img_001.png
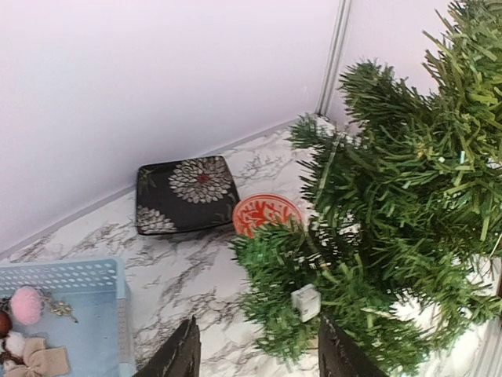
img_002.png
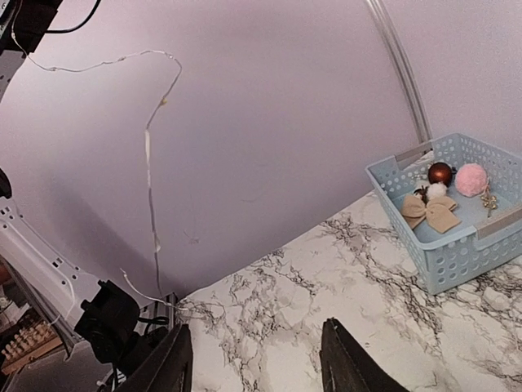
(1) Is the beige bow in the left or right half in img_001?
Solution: left
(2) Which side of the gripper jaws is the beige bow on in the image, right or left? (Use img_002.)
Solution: right
